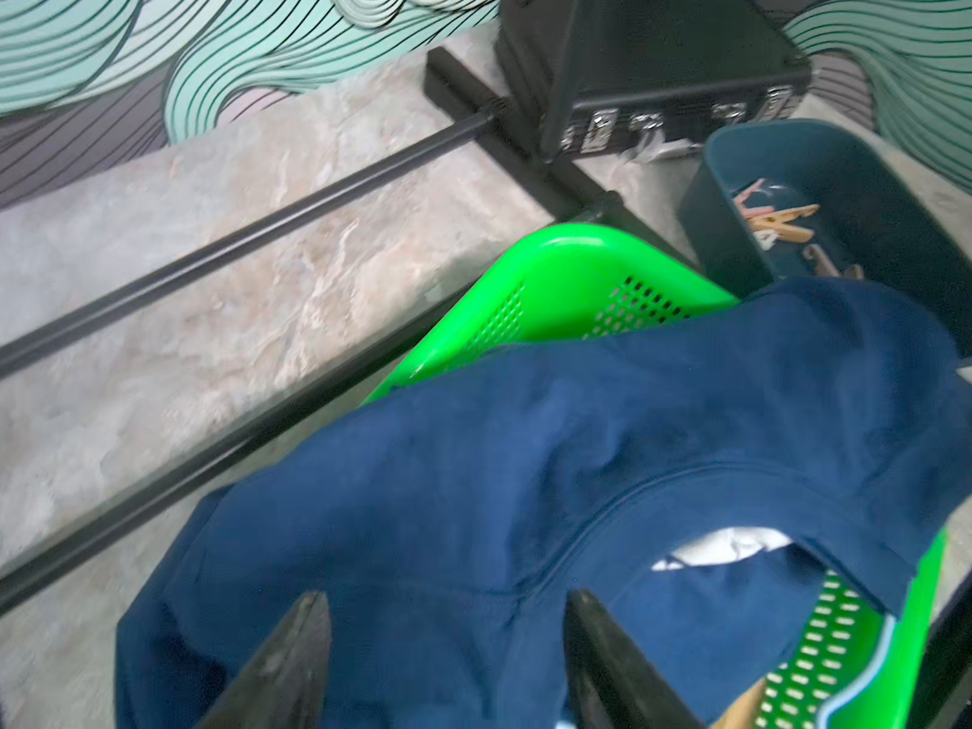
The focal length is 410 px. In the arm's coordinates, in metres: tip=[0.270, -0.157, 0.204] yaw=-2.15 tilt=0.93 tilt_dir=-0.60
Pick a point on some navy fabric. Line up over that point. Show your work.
Navy fabric: pixel (527, 474)
Where the gripper would land: (441, 598)
Gap right in the picture ≈ 0.038 m
Gap up in the picture ≈ 0.045 m
Picture right, in the arm's axes = (cos(yaw), sin(yaw)) = (cos(-2.15), sin(-2.15)) = (-0.547, -0.837)
Picture up, in the arm's axes = (-sin(yaw), cos(yaw)) = (0.837, -0.547)
Move = gap right * picture right + gap up * picture up = 0.038 * (-0.547, -0.837) + 0.045 * (0.837, -0.547) = (0.017, -0.056) m
Goal = tip + move = (0.270, -0.157) + (0.017, -0.056) = (0.287, -0.213) m
Distance to move = sqrt(0.017^2 + (-0.056)^2) = 0.059 m
Already lined up (within 0.02 m)? 0.059 >= 0.02, so no
